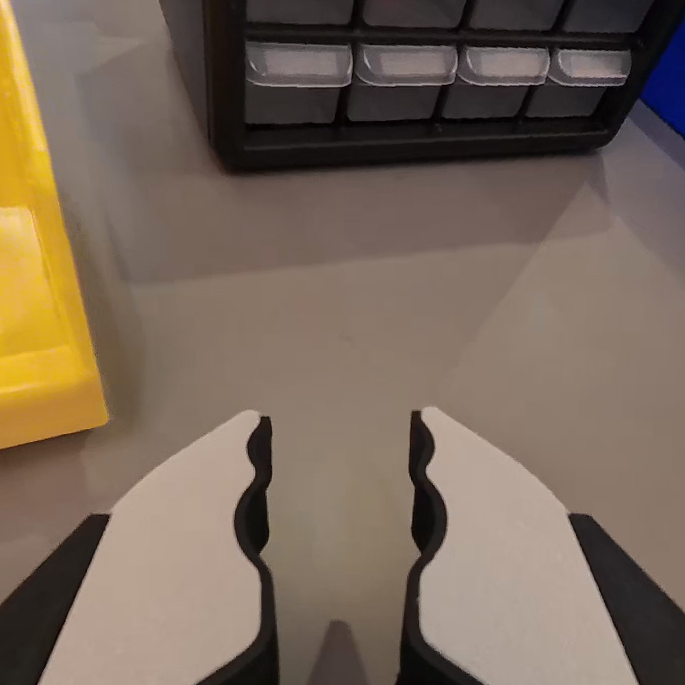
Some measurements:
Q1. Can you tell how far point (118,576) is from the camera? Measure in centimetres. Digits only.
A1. 8

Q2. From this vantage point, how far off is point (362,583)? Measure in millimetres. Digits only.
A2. 181

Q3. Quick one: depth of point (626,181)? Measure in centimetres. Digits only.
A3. 40

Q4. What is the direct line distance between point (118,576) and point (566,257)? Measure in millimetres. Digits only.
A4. 309

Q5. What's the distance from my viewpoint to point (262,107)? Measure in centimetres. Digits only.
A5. 32

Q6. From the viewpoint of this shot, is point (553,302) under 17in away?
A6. yes

